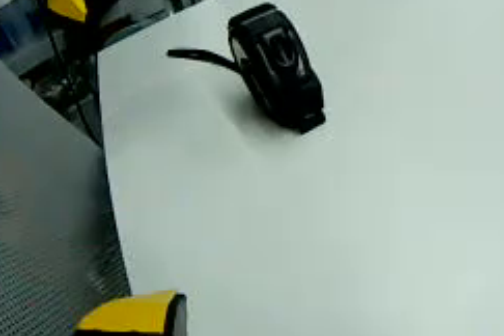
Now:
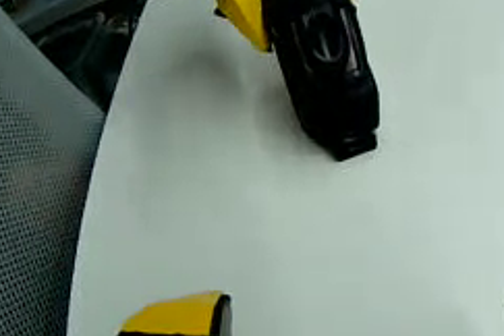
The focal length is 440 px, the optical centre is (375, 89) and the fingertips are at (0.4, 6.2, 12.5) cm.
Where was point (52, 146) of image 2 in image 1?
[68, 176]
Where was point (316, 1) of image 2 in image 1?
[271, 26]
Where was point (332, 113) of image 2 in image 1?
[290, 102]
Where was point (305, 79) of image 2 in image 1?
[268, 81]
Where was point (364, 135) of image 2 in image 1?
[317, 112]
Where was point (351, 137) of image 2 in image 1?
[309, 114]
